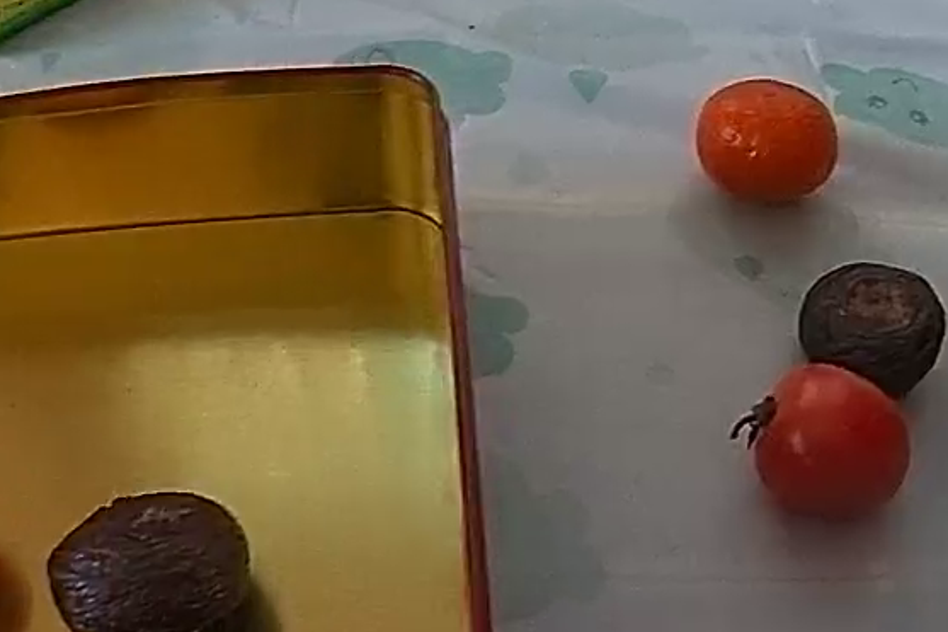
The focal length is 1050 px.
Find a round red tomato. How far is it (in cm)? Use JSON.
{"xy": [831, 442], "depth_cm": 20.5}
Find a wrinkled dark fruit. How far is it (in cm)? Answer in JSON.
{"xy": [868, 319], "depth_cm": 23.1}
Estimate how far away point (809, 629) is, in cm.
20.7
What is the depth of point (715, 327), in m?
0.26
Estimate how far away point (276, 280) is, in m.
0.26
